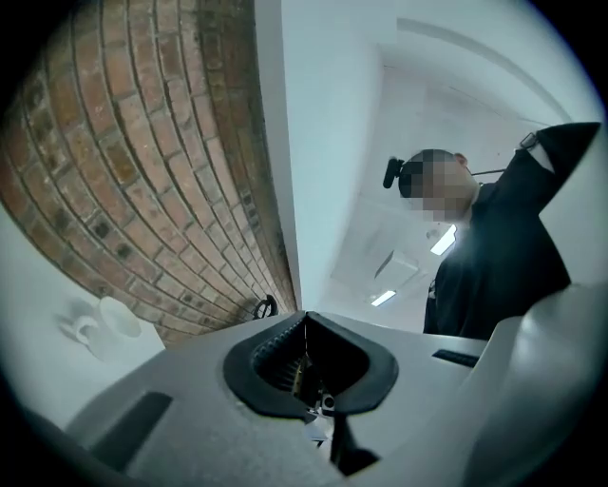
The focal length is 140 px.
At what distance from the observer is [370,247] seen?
2.735m

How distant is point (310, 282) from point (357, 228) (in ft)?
5.115

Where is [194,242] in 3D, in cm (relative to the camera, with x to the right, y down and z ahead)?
(-35.1, 0.2, 39.2)

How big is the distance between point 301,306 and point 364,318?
362.9cm

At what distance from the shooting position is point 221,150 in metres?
0.354

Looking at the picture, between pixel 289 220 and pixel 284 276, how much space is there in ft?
2.196

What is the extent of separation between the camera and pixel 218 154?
35.3 centimetres

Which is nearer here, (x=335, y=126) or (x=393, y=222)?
(x=335, y=126)

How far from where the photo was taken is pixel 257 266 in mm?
788

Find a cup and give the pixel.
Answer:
(115, 324)

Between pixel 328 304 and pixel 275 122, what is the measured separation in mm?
5009

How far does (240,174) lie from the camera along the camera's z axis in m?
0.455

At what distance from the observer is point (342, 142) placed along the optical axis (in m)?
0.755

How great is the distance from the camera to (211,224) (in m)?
0.430

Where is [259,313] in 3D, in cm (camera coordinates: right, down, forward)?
(-29.1, 47.1, 85.7)

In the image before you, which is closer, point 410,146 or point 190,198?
point 190,198

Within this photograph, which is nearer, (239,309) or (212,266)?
(212,266)

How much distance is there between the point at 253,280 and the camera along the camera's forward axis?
2.586ft
